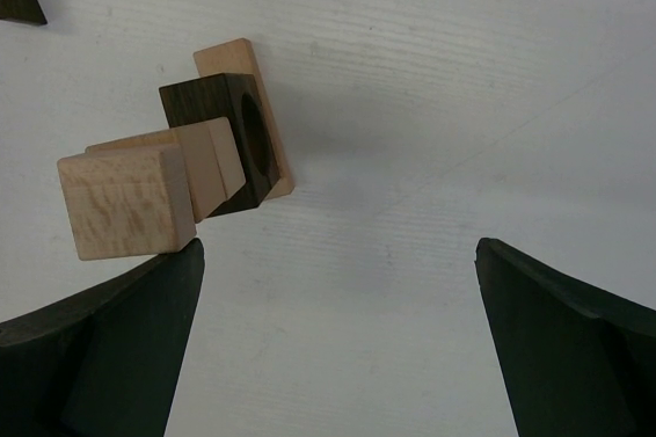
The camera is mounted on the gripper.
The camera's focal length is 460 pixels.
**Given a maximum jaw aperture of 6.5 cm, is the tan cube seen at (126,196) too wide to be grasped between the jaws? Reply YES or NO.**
NO

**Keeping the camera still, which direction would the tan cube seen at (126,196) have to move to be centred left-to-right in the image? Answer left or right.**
right

